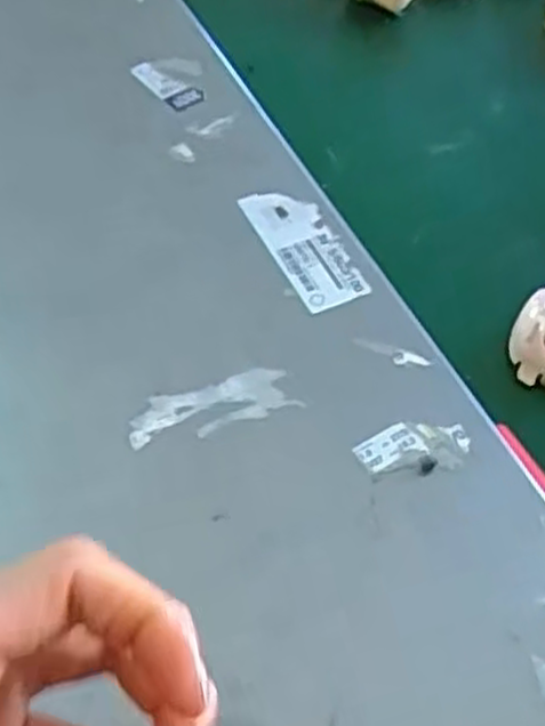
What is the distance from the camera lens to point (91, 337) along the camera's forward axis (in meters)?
0.407

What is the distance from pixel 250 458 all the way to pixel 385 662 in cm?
9.8

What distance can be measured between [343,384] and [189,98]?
20.2 cm

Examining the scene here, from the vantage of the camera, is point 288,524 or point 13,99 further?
point 13,99

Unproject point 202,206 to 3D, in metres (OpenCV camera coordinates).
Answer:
(-0.034, -0.076, 0.451)

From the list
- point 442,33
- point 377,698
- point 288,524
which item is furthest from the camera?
point 442,33

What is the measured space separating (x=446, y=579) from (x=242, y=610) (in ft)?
0.254

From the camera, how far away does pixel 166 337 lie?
405 millimetres

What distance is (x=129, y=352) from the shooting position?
1.321ft

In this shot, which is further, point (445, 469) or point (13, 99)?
point (13, 99)

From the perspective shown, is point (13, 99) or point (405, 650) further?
point (13, 99)

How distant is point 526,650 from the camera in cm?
31.2

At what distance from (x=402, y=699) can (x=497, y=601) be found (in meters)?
0.051

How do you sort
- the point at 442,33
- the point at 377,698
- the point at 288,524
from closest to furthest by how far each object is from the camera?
1. the point at 377,698
2. the point at 288,524
3. the point at 442,33

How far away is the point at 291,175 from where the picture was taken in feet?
1.502

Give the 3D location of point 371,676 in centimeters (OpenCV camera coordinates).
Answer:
(3.6, 11.3, 31.1)

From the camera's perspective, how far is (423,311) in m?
0.447

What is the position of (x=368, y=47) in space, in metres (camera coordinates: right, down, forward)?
(0.059, -0.189, 0.561)

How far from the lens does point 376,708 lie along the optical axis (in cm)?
30.4

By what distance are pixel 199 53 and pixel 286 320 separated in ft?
0.641

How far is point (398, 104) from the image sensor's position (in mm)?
523

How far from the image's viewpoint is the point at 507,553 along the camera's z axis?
0.333 metres

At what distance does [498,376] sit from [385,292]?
0.068 metres
